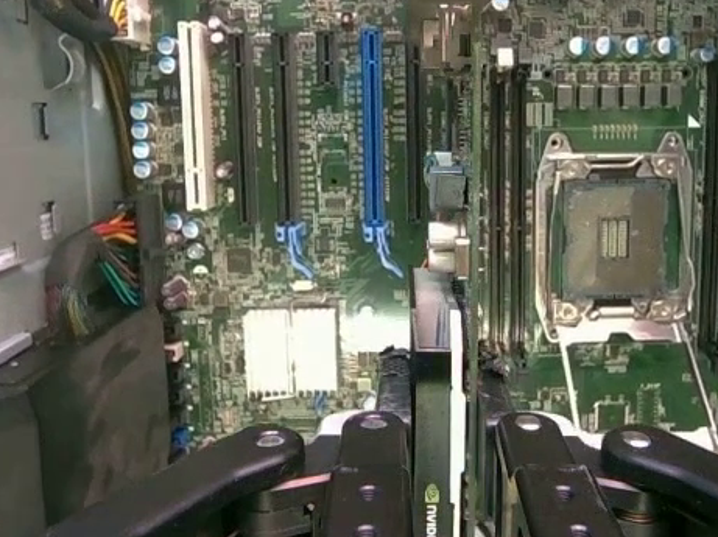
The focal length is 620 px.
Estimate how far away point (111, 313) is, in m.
0.257
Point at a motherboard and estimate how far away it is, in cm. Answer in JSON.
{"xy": [320, 123], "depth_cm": 29.2}
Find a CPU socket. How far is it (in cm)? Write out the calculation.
Pixel: (614, 212)
Opposite edges: (612, 155), (614, 322)
Span in the image = sqrt((614 - 612)^2 + (322 - 155)^2) = 167 px
True span: about 8.0 cm
Distance from the camera = focal length * true span / span in the image = 620 * 8.0 / 167 = 29.7 cm
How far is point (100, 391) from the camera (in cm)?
22.1
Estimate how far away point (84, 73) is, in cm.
26.4
